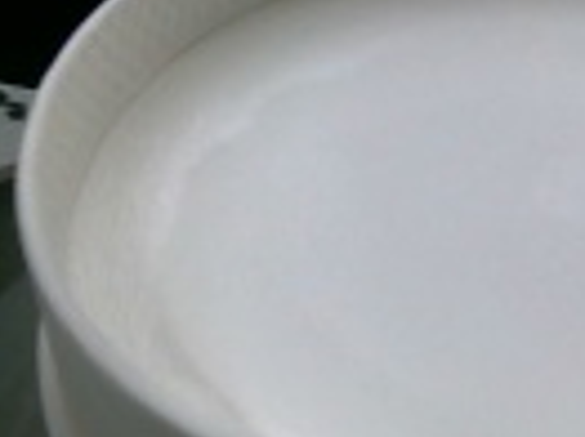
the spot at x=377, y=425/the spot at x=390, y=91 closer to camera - The spot at x=377, y=425.
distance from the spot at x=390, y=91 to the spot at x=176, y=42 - 20 mm.
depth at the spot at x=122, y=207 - 81 mm.
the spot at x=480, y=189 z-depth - 80 mm.
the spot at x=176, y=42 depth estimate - 91 mm.
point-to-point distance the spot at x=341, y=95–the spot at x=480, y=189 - 17 mm.
